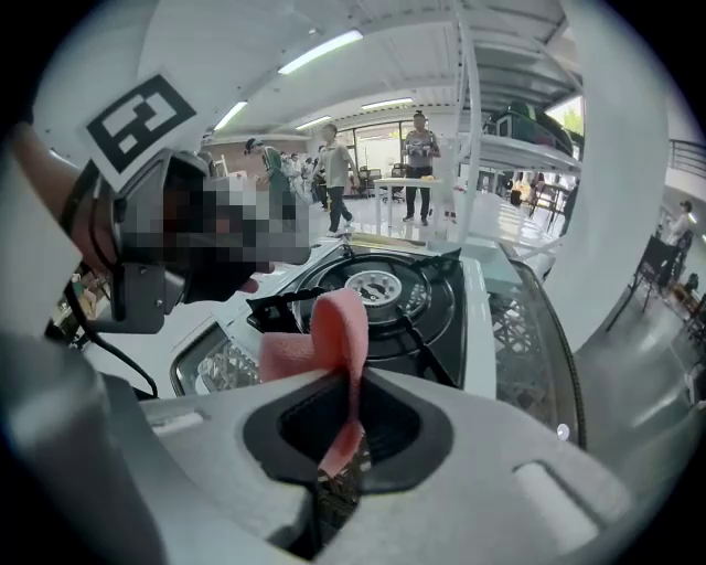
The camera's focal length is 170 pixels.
Please report the distance between the lens and pixel 221,260. Give it in cm. Just the number. 10.6
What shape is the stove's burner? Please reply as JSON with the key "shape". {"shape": "round"}
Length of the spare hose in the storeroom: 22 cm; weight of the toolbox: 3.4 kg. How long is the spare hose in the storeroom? 22 cm
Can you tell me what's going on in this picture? A gripper holds a piece of pink cloth in front of a black stove burner, with people standing in a bright room behind it.
Can you tell how far pixel 395,350 is from the camera, in cm? Just the number. 12.6
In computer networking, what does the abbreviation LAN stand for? Local area network
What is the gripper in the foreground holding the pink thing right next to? A gas stove burner
If you measured straight from pixel 337,277 to the cloth at 338,330 with a ruler, what would you get, in cm? Just the number. 13.0
For this image, determine the depth of the cloth at 338,330. Give it in cm. Just the number. 10.0
